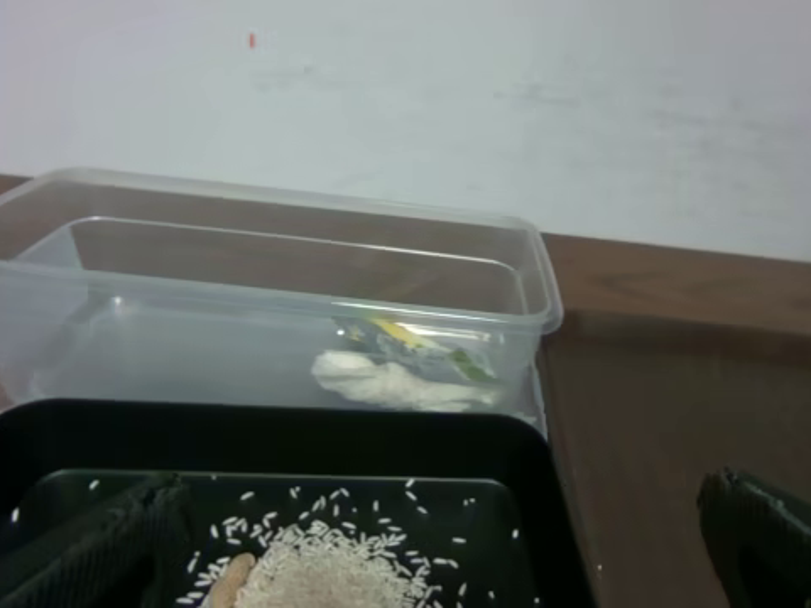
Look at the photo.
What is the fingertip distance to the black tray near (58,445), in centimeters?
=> 26.9 centimeters
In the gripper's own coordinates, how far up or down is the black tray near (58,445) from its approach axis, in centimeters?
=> down 11.4 centimeters
